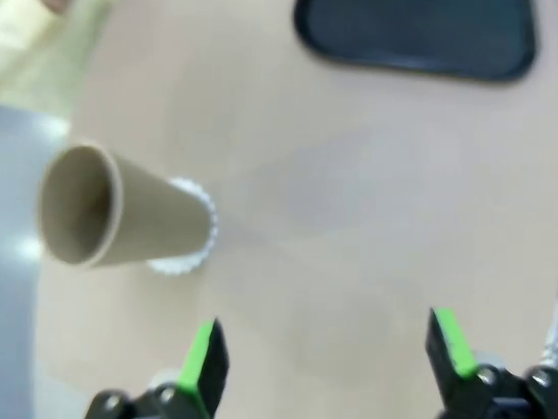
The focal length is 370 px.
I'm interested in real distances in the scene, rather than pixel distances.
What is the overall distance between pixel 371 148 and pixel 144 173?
0.663 feet

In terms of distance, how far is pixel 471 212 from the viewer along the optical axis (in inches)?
12.12

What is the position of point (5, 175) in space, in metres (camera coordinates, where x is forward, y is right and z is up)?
(1.437, -1.305, 0.152)

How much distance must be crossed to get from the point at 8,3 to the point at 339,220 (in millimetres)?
555

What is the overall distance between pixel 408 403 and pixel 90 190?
0.340 metres

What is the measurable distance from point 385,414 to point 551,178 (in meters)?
0.276

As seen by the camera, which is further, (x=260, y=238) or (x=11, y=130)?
(x=11, y=130)

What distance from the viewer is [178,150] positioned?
1.286ft

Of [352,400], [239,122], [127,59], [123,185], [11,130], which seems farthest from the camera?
[11,130]

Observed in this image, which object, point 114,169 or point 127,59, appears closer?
point 114,169

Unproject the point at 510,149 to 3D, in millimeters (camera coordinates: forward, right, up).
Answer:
(302, 218, 56)

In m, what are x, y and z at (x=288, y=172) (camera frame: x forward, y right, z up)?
(0.357, 0.009, 0.035)

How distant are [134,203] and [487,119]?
31.4 cm

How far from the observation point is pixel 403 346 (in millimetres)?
313

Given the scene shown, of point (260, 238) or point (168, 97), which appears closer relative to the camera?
point (260, 238)

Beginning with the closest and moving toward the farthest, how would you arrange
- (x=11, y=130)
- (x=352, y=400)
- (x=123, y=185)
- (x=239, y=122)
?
(x=123, y=185) → (x=352, y=400) → (x=239, y=122) → (x=11, y=130)

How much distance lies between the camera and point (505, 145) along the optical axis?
30.3cm

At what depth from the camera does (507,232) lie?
297 millimetres

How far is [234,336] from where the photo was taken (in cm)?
35.6

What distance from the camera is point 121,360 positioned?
39.0 cm

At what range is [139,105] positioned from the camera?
41.5 centimetres

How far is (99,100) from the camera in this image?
43.5 centimetres

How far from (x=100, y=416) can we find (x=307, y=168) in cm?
29.8
